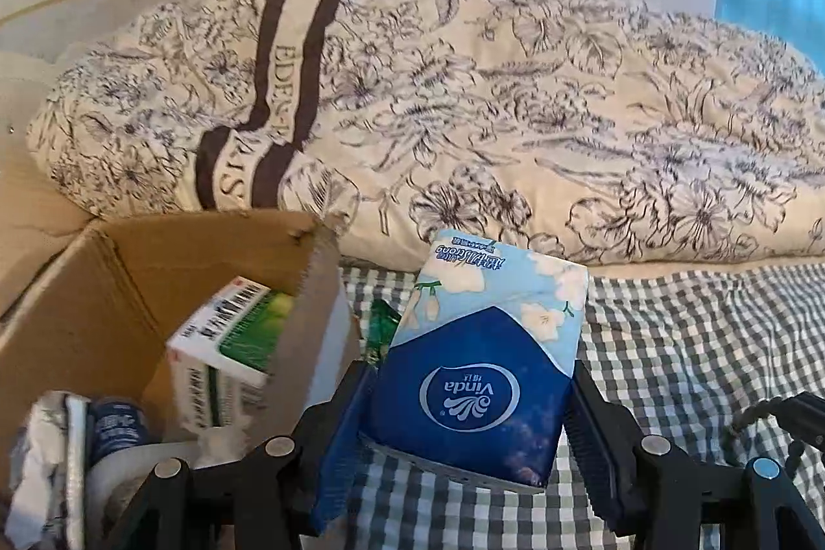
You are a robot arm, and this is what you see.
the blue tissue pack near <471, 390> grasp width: 47 millimeters
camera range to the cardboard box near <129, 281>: 247 millimeters
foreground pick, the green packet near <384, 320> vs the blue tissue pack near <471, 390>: the blue tissue pack
